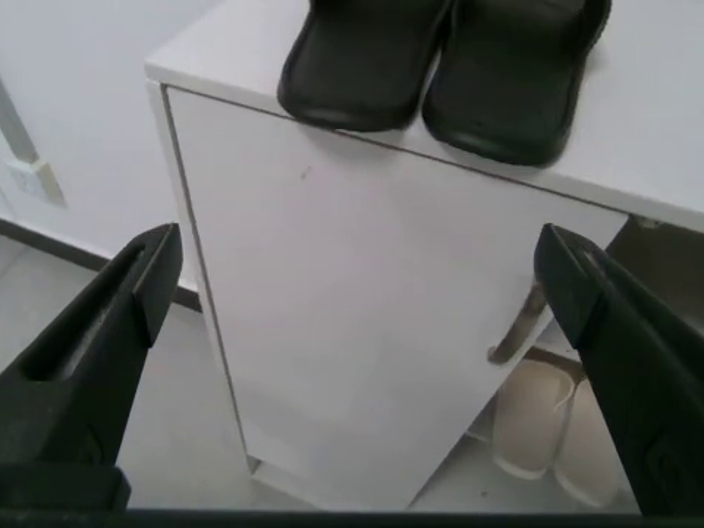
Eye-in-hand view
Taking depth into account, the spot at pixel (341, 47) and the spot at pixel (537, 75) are 0.103 m apart.
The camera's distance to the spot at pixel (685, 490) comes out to 0.076 m.
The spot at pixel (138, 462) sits 0.900 m from the camera.
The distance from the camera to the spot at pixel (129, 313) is 0.094 m.
